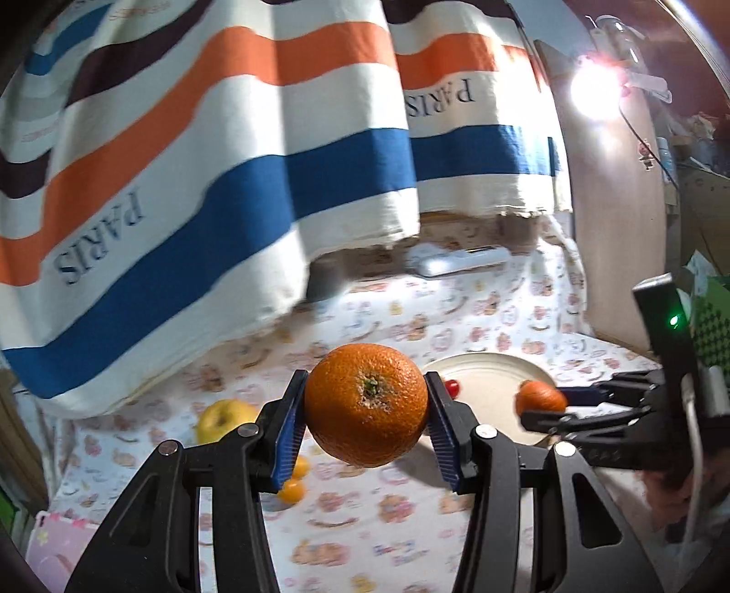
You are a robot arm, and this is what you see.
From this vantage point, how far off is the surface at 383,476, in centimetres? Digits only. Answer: 23.5
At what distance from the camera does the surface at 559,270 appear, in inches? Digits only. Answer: 16.7
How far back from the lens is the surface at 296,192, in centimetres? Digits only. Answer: 23.9
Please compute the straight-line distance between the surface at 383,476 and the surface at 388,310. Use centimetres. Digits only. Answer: 18.7
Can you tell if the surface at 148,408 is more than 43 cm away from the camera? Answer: no
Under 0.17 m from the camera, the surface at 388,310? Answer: no
